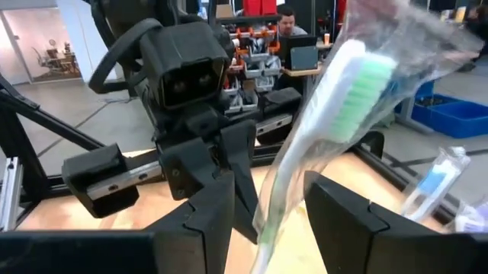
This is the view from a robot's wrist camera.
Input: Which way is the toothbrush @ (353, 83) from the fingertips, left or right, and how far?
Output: Roughly 29 millimeters right.
